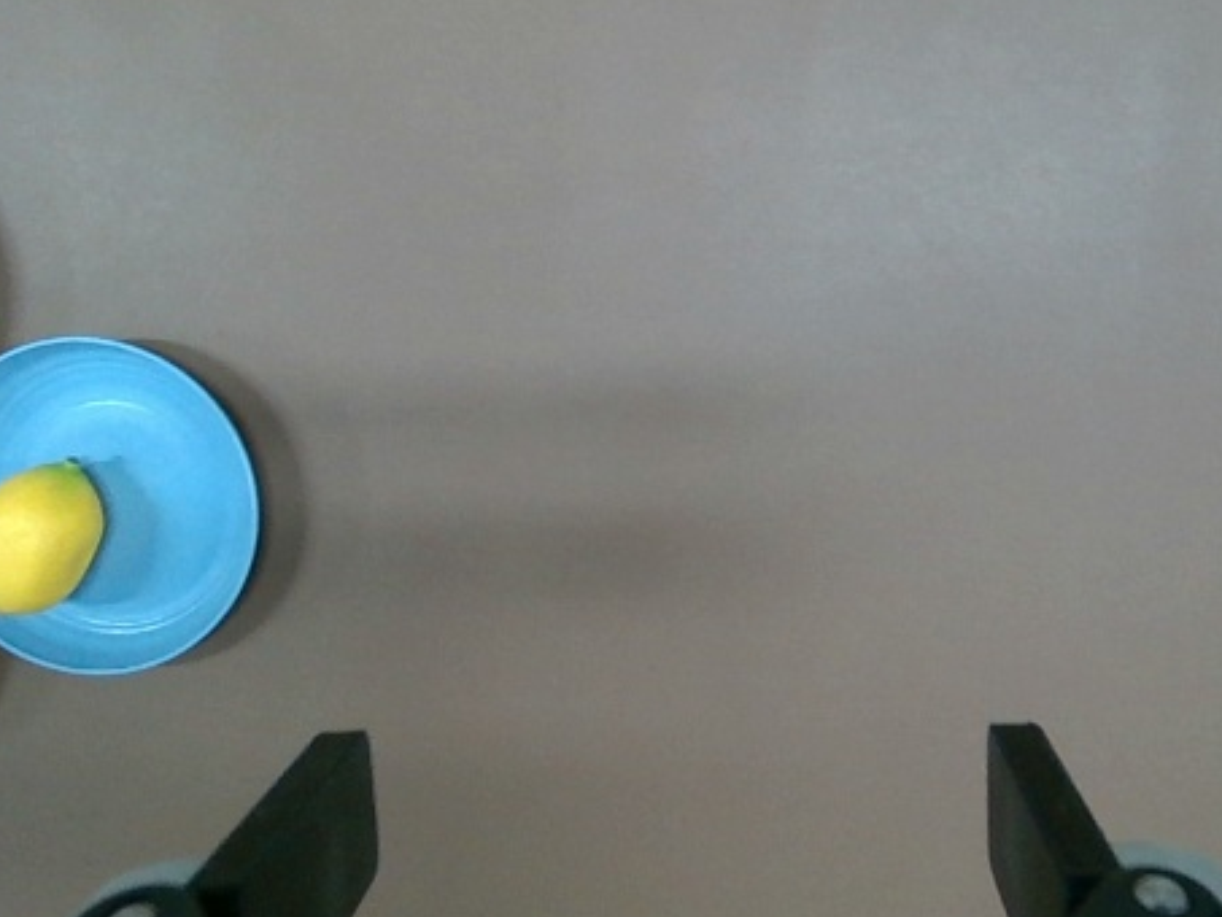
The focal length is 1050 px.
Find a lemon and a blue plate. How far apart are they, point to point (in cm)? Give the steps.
Lemon: pixel (31, 532), depth ≈ 55.4 cm
Blue plate: pixel (176, 494), depth ≈ 60.8 cm
Gap across the image ≈ 5.1 cm
Depth gap = 60.8 - 55.4 = 5.4 cm
Straight-line distance = √(gap across the image² + depth gap²) = √(5.1² + 5.4²) = 7.4 cm
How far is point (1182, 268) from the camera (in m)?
0.587
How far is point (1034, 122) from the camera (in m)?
0.582
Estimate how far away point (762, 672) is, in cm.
61.7
